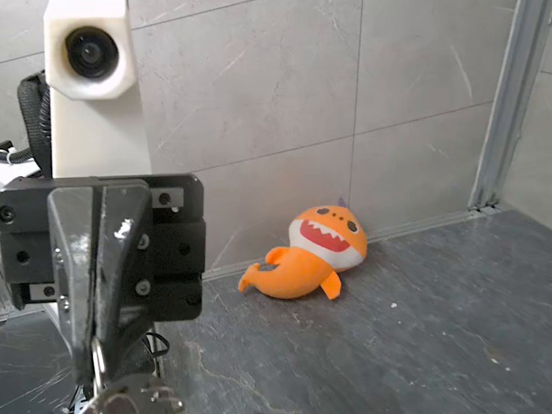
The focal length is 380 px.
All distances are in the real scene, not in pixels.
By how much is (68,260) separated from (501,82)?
2.977ft

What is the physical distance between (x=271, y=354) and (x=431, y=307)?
0.26 metres

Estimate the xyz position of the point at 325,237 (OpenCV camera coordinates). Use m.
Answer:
(0.073, 0.049, 0.698)

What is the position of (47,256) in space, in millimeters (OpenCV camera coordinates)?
(-108, 23, 161)

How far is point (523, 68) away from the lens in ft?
2.77

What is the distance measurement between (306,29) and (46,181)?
1.998 feet

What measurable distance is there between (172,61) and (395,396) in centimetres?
55.3

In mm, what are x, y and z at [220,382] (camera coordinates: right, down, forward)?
(-80, 237, 550)

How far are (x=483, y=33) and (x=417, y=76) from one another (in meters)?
0.12

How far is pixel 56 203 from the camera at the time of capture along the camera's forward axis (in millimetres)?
140

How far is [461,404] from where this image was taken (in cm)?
55.6

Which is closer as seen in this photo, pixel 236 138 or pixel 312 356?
pixel 312 356

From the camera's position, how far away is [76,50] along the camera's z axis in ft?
0.43

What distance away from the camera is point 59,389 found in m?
0.51

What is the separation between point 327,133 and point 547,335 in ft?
1.35

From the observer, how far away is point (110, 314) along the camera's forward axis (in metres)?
0.11

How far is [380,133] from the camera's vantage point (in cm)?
83.1

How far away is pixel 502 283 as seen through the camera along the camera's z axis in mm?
733

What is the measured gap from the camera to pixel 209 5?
1.982 ft

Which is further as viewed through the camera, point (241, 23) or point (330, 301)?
point (330, 301)

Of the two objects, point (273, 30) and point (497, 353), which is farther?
point (273, 30)
